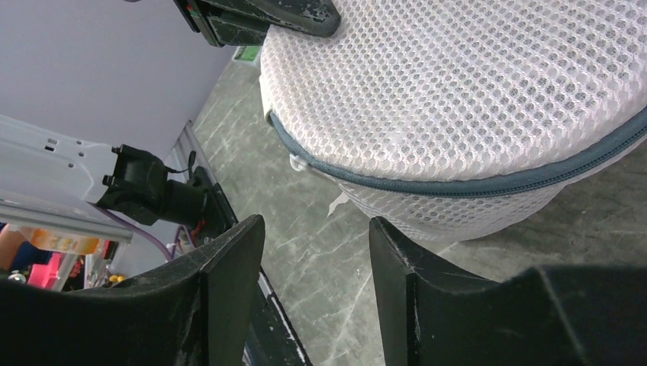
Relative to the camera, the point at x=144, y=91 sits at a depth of 666 mm.
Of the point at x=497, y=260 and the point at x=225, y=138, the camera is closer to the point at x=497, y=260.
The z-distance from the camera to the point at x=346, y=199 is 323 mm.
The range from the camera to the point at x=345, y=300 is 286 mm.
